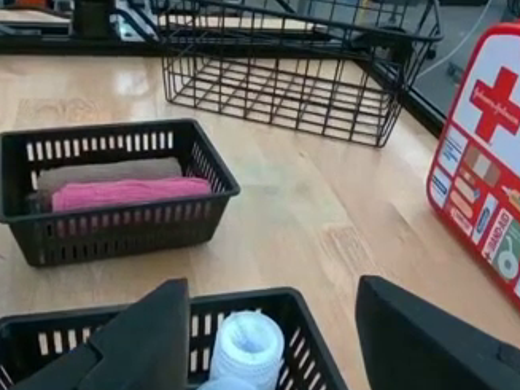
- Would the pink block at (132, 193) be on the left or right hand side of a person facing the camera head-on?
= right
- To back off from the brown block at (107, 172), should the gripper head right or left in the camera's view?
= right
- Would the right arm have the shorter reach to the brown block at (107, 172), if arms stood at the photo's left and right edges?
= no
